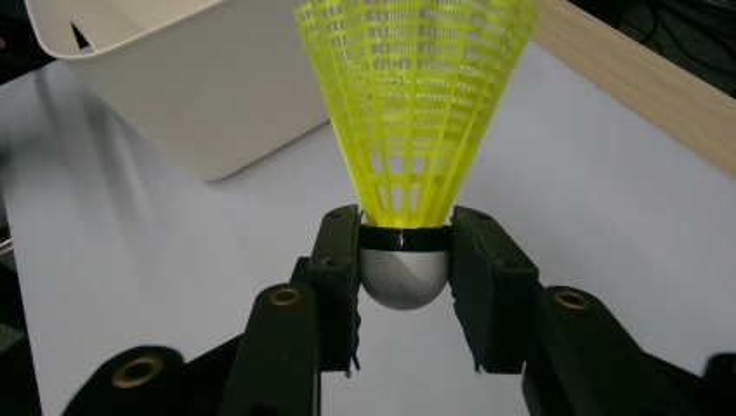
Compared with pixel (707, 205), pixel (540, 23) is farther from the lens by 13.5cm.
The camera is separated from pixel (207, 151) by 29.0cm.
The 3D distance between pixel (207, 151) and pixel (63, 370) comes to 19.0cm.
Taking depth into account, pixel (264, 169) and pixel (446, 134) are 28.2cm apart.
The 3D distance between pixel (96, 129) and pixel (707, 205) comes to 53.8cm.
